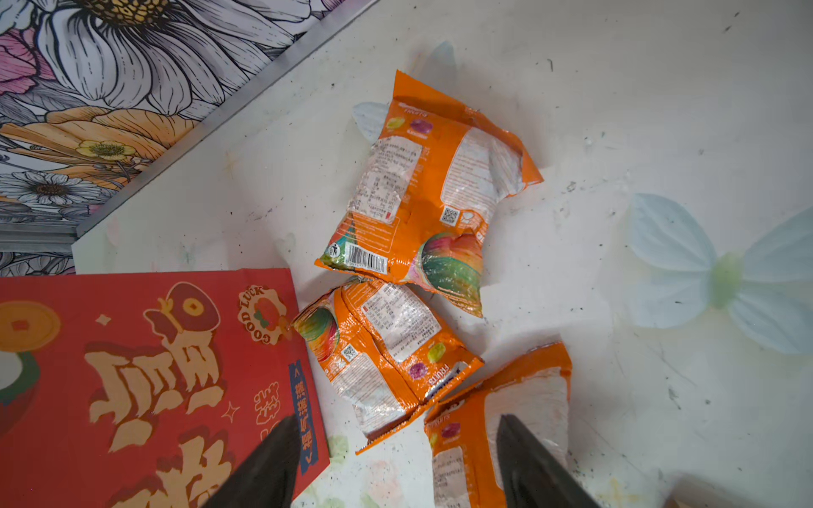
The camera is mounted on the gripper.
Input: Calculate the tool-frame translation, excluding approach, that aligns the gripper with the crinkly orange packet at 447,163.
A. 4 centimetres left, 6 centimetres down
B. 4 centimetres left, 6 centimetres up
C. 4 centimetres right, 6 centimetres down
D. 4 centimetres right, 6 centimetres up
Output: D
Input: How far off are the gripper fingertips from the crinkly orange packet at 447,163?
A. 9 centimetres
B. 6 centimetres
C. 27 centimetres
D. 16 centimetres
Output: D
